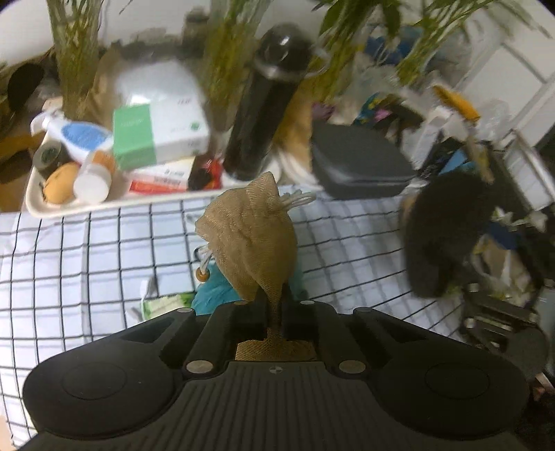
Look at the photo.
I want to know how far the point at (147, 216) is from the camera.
Approx. 12.9 inches

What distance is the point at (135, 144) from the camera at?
Approx. 11.1 inches

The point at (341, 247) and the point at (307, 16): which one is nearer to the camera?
The point at (341, 247)

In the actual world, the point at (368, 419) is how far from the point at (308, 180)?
Approx. 16.6 inches

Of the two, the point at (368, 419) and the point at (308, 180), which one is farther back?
The point at (308, 180)

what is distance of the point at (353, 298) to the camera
Approx. 14.3 inches

